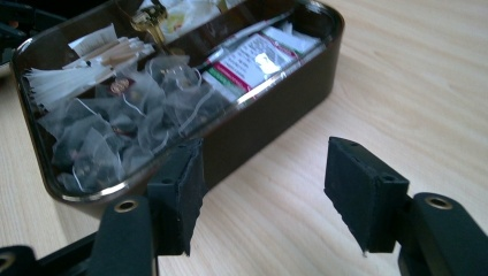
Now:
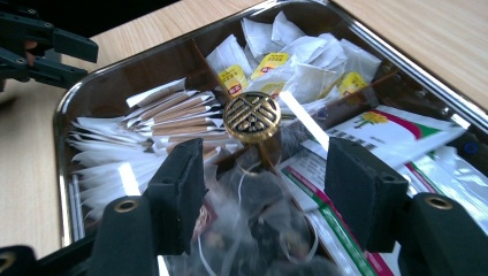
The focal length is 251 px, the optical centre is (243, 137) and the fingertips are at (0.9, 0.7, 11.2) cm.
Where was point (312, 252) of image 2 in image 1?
[197, 85]
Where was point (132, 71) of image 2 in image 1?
[72, 28]
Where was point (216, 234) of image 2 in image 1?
[137, 91]
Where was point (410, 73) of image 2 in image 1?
out of view
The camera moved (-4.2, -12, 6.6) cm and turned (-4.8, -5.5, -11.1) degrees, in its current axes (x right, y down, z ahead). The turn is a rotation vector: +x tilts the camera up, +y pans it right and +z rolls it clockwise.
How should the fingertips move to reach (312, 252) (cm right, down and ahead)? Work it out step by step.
In image 1: (197, 85)
Lens distortion: small
With the camera's turn undone = (197, 85) rotated by (4.8, 5.5, 11.1) degrees = (234, 58)
Parallax in y = 58 - 252 = -194 px
Pixels from centre = 58 - 137 = -79 px
Depth = (focal length · move down - pixels from centre · move ahead) / parallax = (251 · (-12) - (-79) · 6.6) / (-194) = (-3012 - (-521.4)) / (-194) = -2490.6 / (-194) = 12.8 cm
Right of the camera = (x - centre x) · depth / focal length = (312 - 243) · 12.8 / 251 = 3.5 cm
Down from the camera = (y - centre y) · depth / focal length = (252 - 137) · 12.8 / 251 = 5.9 cm
From the fingertips = (right, down, depth) - fingertips = (3.5, 5.9, 12.8) - (0.9, 0.7, 11.2) = (2.6, 5.2, 1.6) cm
If I closed now, would that point be between the fingertips? no
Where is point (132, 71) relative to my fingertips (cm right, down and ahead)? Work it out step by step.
In image 1: (72, 28)
Lens distortion: small
With the camera's turn undone = (72, 28) rotated by (4.8, 5.5, 11.1) degrees = (124, -20)
Parallax in y = -20 - 71 = -91 px
Pixels from centre = -20 - 137 = -157 px
Depth = (focal length · move down - pixels from centre · move ahead) / parallax = (251 · (-12) - (-157) · 6.6) / (-91) = (-3012 - (-1036.2)) / (-91) = -1975.8 / (-91) = 21.7 cm
Right of the camera = (x - centre x) · depth / focal length = (132 - 243) · 21.7 / 251 = -9.6 cm
Down from the camera = (y - centre y) · depth / focal length = (71 - 137) · 21.7 / 251 = -5.7 cm
From the fingertips = (right, down, depth) - fingertips = (-9.6, -5.7, 21.7) - (0.9, 0.7, 11.2) = (-10.5, -6.4, 10.5) cm
If I closed now, would that point be between the fingertips? no
